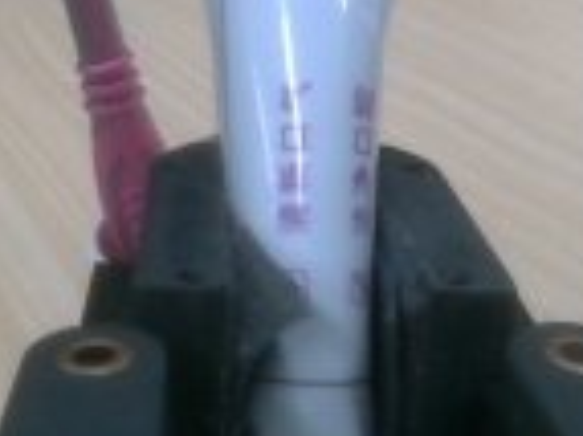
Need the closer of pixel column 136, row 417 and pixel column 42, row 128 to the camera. Pixel column 136, row 417
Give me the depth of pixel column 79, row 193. 310 mm
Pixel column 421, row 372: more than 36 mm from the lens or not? Yes
